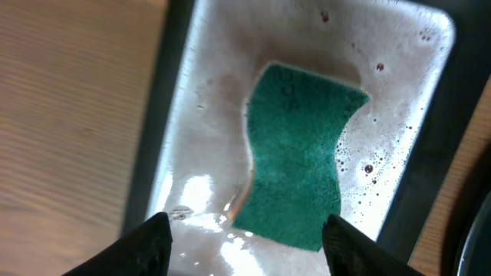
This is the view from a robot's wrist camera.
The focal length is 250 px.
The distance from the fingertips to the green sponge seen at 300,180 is 8 cm.
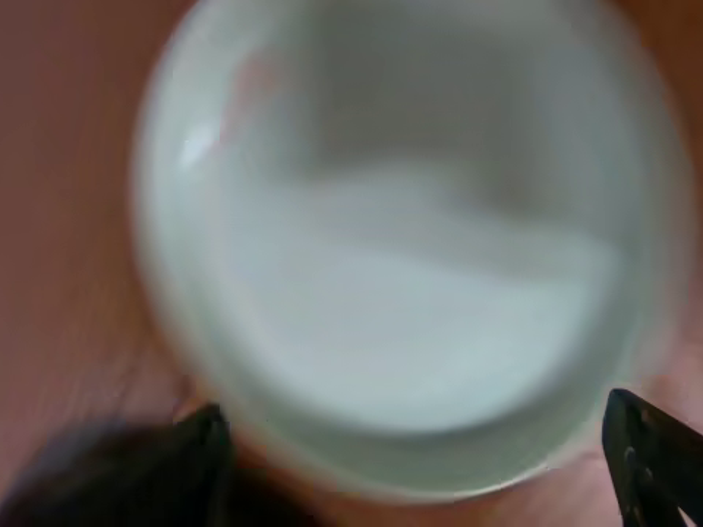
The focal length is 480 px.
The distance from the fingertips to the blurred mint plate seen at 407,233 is 9 cm.
